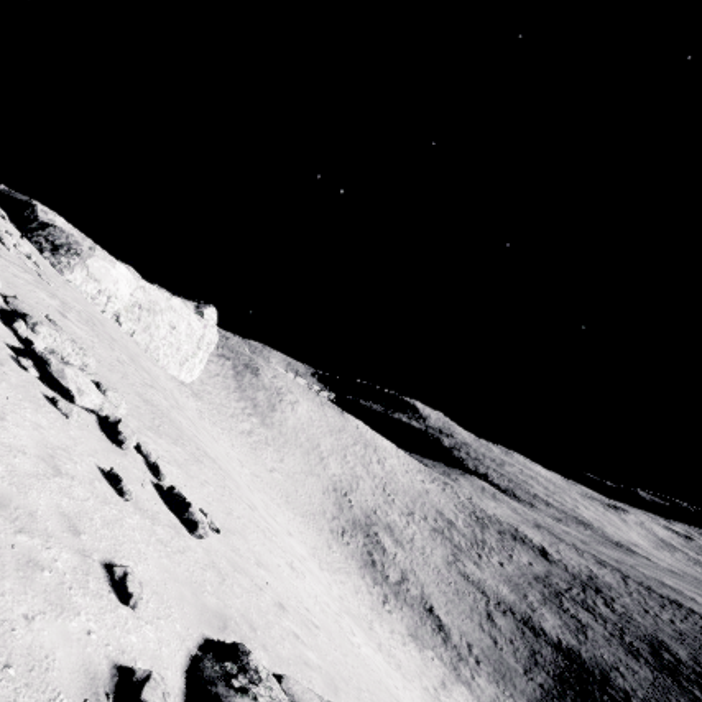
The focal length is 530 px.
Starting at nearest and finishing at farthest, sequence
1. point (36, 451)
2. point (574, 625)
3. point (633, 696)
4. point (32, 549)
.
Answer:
point (32, 549) < point (36, 451) < point (633, 696) < point (574, 625)

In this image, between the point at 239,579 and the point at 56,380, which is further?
the point at 239,579

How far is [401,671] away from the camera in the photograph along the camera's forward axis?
27.8m

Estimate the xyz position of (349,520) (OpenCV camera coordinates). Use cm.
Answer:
(-59, 1671, 5438)

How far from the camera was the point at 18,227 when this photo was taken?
34.0m

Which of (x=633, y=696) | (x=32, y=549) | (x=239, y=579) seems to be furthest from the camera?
(x=633, y=696)

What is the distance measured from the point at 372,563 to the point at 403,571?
13.1 feet

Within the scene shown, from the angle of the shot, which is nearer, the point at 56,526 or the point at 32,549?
the point at 32,549

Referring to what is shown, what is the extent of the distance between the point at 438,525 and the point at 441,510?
280 inches

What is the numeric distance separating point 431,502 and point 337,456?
17.6 meters

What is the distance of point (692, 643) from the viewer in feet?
224

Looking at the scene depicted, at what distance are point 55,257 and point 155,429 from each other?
960 inches

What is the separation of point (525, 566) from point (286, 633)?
222 feet

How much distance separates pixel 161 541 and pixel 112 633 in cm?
362

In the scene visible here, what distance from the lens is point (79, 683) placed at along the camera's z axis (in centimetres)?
404

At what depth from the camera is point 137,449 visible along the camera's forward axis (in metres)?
11.9

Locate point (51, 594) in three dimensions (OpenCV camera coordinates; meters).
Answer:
(-2.70, 2.17, 4.62)

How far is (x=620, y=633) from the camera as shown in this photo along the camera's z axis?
62.1 m

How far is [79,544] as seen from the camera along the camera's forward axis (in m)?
5.84

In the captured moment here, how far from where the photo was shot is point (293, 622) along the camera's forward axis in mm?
12382

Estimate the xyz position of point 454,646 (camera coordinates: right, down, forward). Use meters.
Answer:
(7.73, 23.10, 44.70)

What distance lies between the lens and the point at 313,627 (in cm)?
1402
